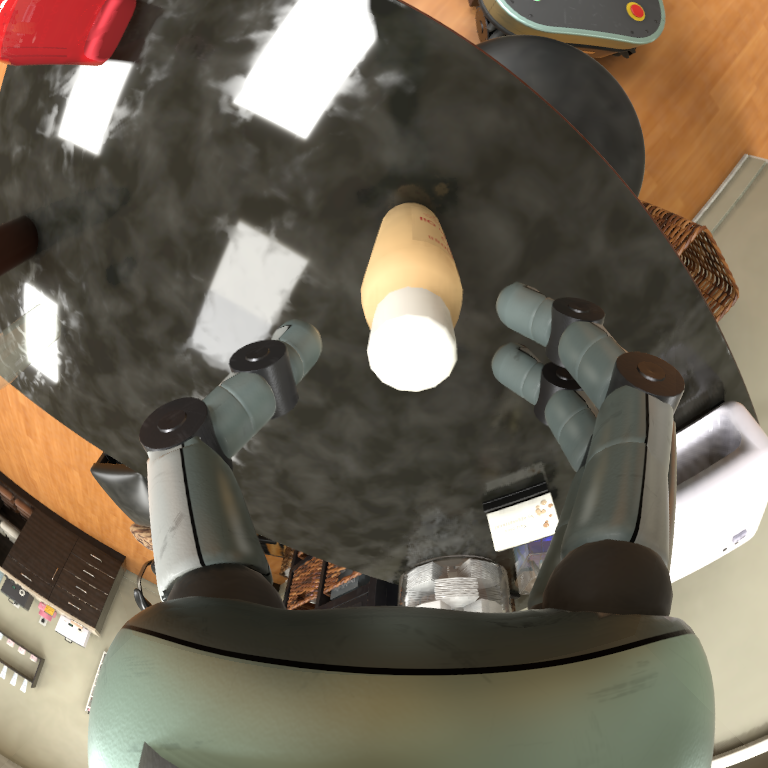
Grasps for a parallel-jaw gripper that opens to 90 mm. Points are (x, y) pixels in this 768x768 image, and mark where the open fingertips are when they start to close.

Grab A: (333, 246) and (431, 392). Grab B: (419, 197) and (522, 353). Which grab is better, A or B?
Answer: A

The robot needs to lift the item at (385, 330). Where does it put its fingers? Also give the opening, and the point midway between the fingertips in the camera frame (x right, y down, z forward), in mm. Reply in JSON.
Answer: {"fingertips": [[344, 306], [479, 305]], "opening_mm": 52, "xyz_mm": [11, -30, 138]}

